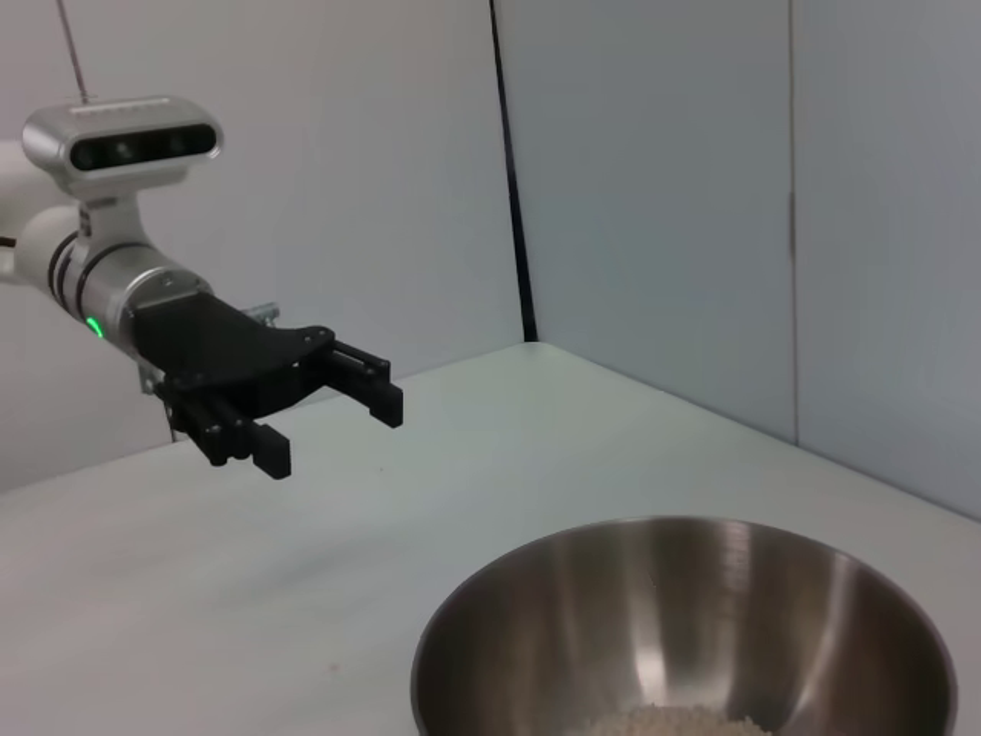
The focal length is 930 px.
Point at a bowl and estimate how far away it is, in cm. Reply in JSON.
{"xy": [675, 600], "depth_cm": 48.6}
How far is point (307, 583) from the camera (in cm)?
63.8
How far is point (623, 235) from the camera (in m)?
0.872
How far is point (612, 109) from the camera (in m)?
0.831
